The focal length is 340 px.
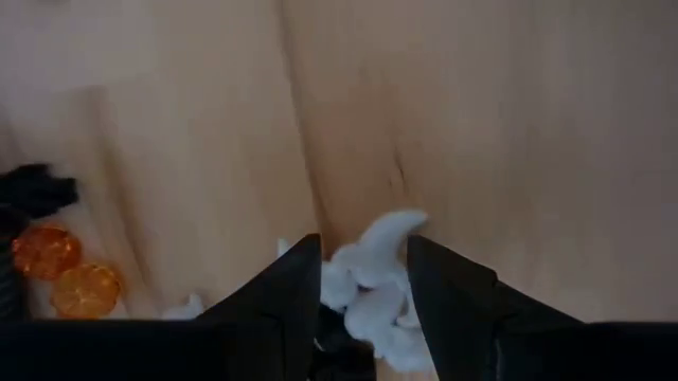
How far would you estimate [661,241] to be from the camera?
0.356 feet

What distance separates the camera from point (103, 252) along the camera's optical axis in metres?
0.140

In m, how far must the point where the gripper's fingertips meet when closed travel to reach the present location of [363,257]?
0.010

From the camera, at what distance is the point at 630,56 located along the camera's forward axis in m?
0.098

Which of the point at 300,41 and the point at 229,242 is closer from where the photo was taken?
the point at 300,41

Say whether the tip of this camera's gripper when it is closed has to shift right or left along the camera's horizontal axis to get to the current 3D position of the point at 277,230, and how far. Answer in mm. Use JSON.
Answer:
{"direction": "left", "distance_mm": 34}

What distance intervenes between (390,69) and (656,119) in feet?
0.263

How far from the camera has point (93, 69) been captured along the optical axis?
12.2 cm

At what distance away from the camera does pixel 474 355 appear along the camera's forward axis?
0.222 ft

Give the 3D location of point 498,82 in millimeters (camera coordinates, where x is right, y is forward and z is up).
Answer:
(48, 104, 34)

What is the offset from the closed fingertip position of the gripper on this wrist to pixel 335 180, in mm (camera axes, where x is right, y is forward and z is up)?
(-12, 10, 24)

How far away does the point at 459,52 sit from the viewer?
0.104m

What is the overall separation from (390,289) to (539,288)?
52mm

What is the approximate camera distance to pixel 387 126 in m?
0.112

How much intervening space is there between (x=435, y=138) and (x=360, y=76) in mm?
31

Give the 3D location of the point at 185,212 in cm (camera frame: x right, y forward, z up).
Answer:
(-5.9, 13.0, -0.7)

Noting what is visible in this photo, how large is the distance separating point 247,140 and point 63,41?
76 mm

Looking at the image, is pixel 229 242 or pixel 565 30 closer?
pixel 565 30

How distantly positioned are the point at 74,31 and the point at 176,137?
5.1 cm

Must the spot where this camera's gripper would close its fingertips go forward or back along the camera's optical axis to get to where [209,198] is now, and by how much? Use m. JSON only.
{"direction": "forward", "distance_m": 0.018}

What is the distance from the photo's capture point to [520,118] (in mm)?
106

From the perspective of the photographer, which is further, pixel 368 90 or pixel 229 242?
pixel 229 242

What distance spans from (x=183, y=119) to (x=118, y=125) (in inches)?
1.06

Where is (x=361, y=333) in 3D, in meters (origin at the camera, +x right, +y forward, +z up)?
(0.007, 0.120, -0.049)

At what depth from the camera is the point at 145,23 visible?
116 mm
